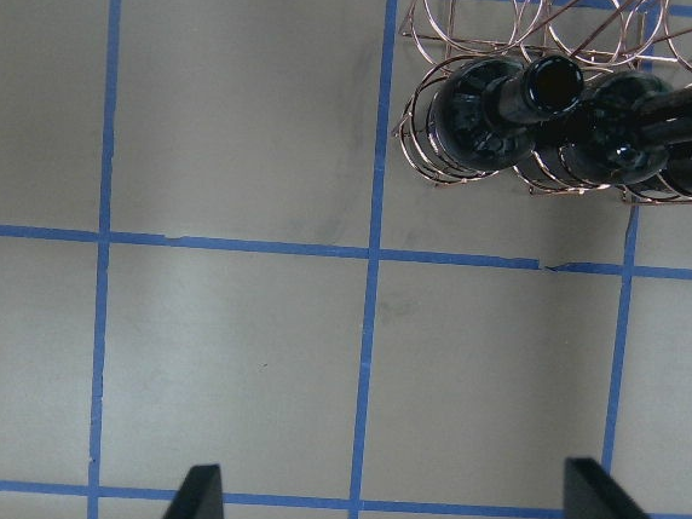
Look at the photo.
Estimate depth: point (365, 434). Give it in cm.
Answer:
approximately 52.5 cm
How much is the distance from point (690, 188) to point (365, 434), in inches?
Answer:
approximately 13.3 in
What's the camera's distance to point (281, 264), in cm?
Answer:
approximately 51.2 cm
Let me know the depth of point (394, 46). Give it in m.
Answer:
approximately 0.499 m
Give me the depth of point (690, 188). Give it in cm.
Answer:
approximately 38.6 cm
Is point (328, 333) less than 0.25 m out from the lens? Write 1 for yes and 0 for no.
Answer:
0
